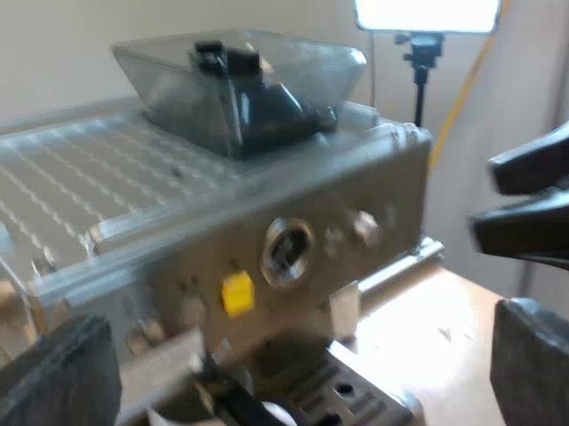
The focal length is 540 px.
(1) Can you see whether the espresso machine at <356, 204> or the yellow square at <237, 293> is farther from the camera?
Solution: The espresso machine
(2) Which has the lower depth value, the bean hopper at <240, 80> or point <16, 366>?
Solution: Point <16, 366>
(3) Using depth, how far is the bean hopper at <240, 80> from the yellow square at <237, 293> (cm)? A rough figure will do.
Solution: 14 cm
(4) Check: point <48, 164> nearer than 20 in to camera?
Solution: Yes
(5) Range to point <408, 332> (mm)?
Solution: 713 mm
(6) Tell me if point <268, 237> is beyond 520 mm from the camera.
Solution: No
